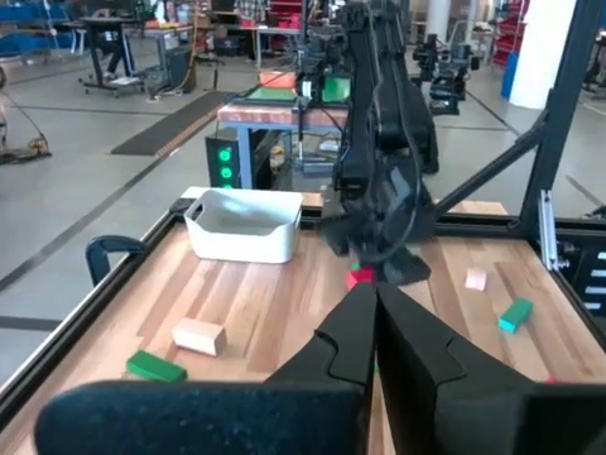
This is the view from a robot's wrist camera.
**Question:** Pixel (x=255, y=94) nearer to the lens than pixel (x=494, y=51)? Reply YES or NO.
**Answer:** YES

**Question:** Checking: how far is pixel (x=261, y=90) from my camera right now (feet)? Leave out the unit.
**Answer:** 7.1

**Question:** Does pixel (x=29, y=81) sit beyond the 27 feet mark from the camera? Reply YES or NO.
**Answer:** NO

